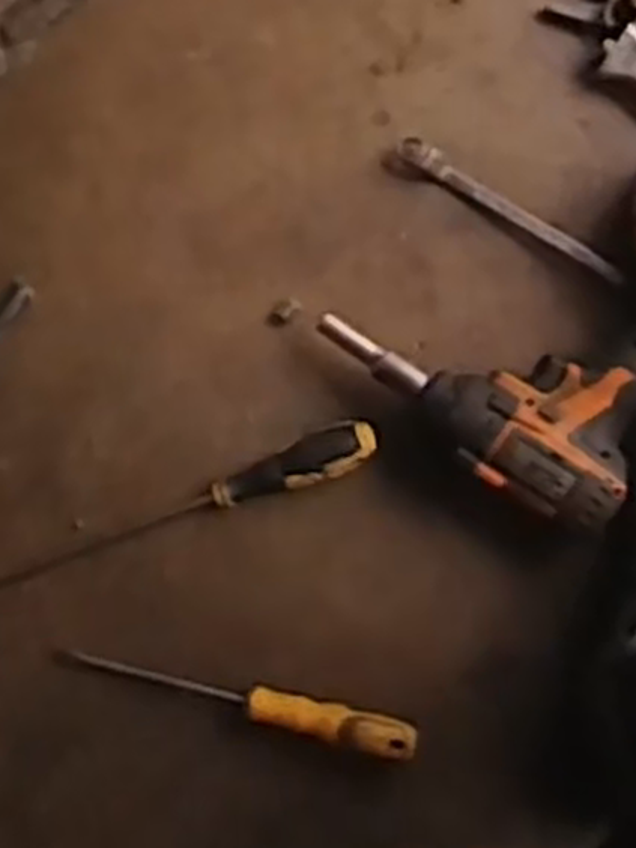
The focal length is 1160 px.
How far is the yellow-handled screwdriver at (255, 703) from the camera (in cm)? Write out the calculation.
Edges: (58, 651), (415, 752)
Real span across the line of sight ~ 24.8 cm
Span in the image = sqrt((415 - 58)**2 + (752 - 651)**2) = 371 px
Depth = focal length * real span / span in the image = 1160 * 24.8 / 371 = 77.5 cm
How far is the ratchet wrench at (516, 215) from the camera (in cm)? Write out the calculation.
Edges: (393, 147), (623, 276)
Real span across the line of sight ~ 16.6 cm
Span in the image = sqrt((623 - 393)**2 + (276 - 147)**2) = 264 px
Depth = focal length * real span / span in the image = 1160 * 16.6 / 264 = 72.9 cm
